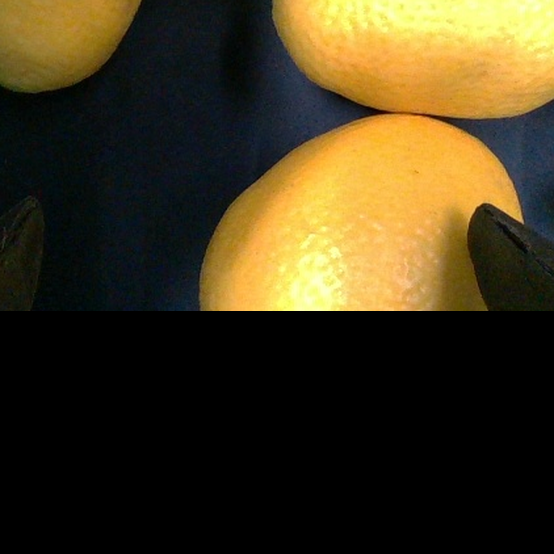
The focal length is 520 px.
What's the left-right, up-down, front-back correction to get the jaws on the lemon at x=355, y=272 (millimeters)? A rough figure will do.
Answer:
right by 19 mm, down by 6 mm and back by 7 mm
